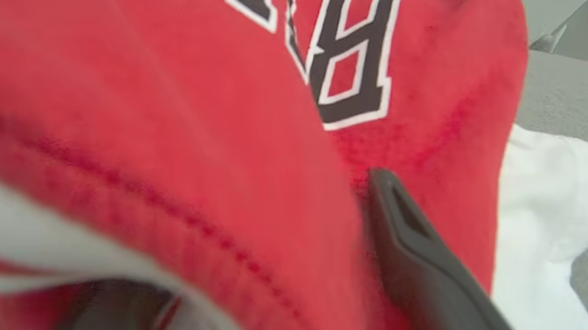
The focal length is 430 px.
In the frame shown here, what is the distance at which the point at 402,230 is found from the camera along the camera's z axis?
8.8 cm

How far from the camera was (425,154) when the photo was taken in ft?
0.398

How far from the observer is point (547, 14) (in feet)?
2.939

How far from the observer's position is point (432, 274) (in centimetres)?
7.9

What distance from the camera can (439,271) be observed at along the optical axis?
80 millimetres
